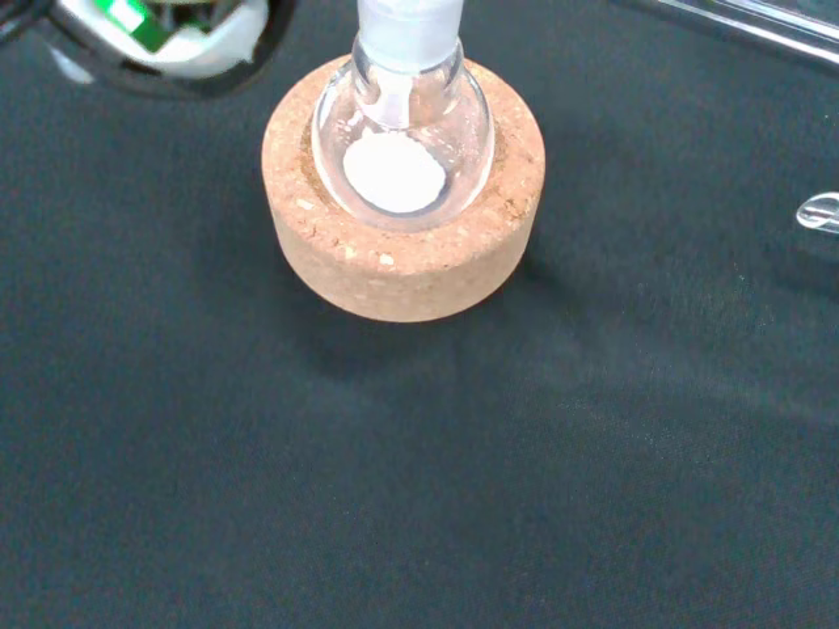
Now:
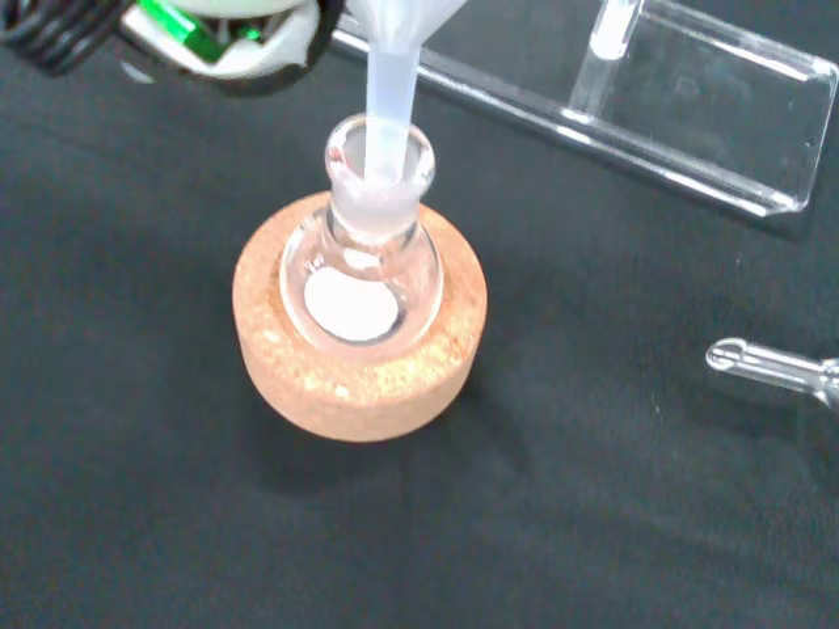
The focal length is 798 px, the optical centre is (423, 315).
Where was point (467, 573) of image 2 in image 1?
[533, 454]
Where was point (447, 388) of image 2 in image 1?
[503, 256]
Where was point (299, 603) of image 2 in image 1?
[351, 489]
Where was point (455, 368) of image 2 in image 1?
[512, 232]
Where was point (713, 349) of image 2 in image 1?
[805, 206]
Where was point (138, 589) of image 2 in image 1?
[177, 478]
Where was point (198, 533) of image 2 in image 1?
[239, 420]
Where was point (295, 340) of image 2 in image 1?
[332, 208]
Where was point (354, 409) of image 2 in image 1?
[401, 280]
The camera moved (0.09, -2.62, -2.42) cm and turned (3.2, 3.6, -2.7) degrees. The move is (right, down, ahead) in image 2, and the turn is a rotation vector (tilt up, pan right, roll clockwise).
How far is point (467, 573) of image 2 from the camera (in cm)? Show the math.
Same point in image 1: (533, 454)
Lens distortion: small
With the camera's turn undone = (533, 454) rotated by (-3.2, -3.6, 2.7) degrees = (476, 503)
Disparity in y = 503 − 573 = -70 px
Pixels from centre = 503 − 315 = 188 px
Depth = (focal length × move down − pixels from centre × move ahead) / disparity = (798 × (-2.62) − 188 × (-2.42)) / (-70) = (-2090.76 − (-454.96)) / (-70) = -1635.8 / (-70) = 23.4 cm
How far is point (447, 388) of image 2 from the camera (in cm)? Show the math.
Same point in image 1: (503, 256)
Lens distortion: small
With the camera's turn undone = (503, 256) rotated by (-3.2, -3.6, 2.7) degrees = (454, 303)
Disparity in y = 303 − 388 = -85 px
Pixels from centre = 303 − 315 = -12 px
Depth = (focal length × move down − pixels from centre × move ahead) / disparity = (798 × (-2.62) − (-12) × (-2.42)) / (-85) = (-2090.76 − 29.04) / (-85) = -2119.8 / (-85) = 24.9 cm
